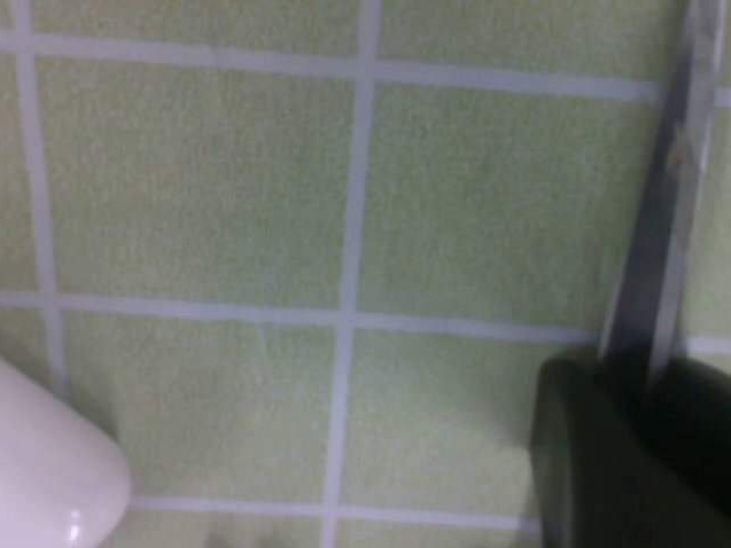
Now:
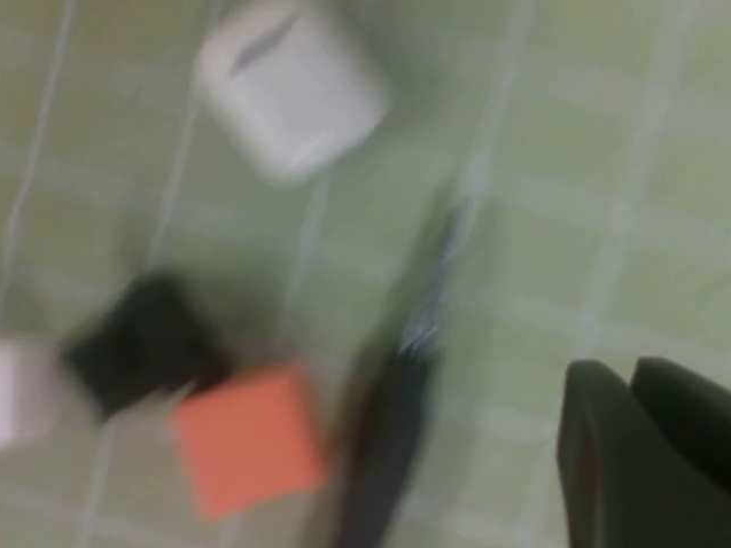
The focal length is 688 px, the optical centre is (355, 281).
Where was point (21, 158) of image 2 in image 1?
out of view
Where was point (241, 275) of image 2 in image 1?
out of view
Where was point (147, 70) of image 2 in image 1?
out of view
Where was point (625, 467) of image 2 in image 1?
on the gripper
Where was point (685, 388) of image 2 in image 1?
on the gripper
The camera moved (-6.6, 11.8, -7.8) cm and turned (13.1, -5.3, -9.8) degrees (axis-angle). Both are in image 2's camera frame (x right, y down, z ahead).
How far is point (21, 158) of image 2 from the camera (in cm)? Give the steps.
Match in image 1: out of view, so can't triangulate
Depth by eye ≈ 29.1 cm
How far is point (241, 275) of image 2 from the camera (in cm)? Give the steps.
Match in image 1: out of view, so can't triangulate
Depth by eye ≈ 28.2 cm
